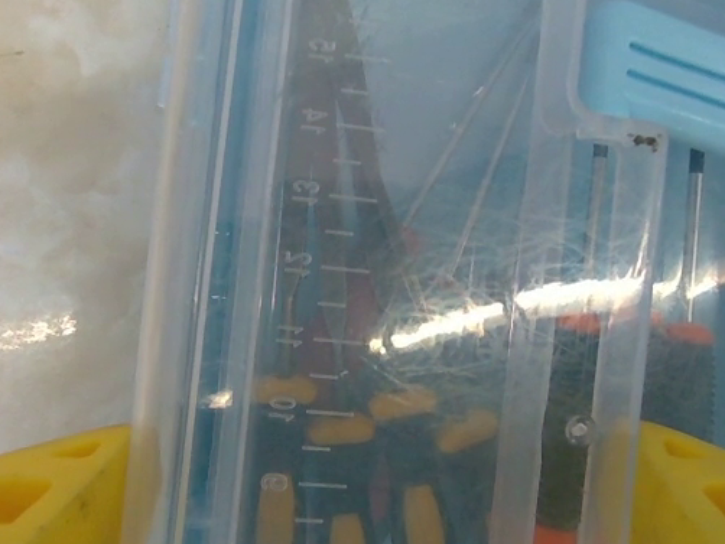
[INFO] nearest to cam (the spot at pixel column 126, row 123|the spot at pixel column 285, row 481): spot at pixel column 285, row 481
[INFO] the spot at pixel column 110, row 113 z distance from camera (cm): 18.3
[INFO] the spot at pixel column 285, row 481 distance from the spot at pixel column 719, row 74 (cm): 12.6
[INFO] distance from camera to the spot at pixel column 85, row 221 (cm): 18.3
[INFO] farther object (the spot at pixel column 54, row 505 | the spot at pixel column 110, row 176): spot at pixel column 110, row 176
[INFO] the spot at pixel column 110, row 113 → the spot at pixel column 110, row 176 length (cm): 2.1
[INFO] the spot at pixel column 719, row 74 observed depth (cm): 9.2
